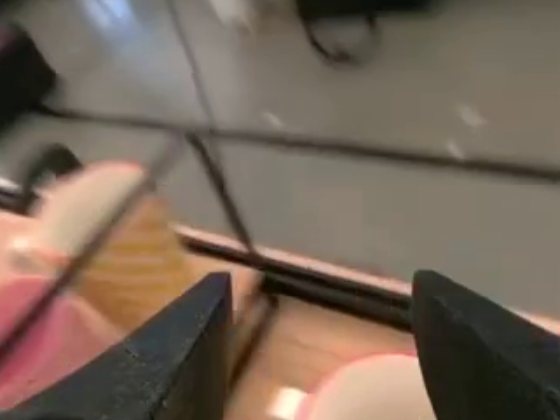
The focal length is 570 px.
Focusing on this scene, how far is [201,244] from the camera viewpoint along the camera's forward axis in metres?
0.50

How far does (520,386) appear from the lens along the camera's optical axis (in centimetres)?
6.9

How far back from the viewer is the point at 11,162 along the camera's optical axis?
2.50 m

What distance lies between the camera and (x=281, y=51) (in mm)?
2539

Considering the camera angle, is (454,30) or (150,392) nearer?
(150,392)

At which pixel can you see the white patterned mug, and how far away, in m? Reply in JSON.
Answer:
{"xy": [375, 419], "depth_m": 0.298}

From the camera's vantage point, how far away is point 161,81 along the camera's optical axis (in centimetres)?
266.2

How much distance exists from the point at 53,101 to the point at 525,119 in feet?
7.24

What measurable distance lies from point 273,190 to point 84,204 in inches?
58.82

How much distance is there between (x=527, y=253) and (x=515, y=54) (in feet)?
2.98

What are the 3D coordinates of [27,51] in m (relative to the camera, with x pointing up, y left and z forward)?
(0.784, 1.248, 2.754)

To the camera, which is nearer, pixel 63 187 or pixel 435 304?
pixel 435 304

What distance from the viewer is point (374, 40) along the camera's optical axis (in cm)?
235.4

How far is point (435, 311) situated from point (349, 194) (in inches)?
65.97

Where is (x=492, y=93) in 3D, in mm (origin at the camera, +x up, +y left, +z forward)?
(393, -715, 1893)

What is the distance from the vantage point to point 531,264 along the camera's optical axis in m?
1.40

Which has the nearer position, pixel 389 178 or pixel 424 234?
pixel 424 234

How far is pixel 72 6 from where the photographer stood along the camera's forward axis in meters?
3.79
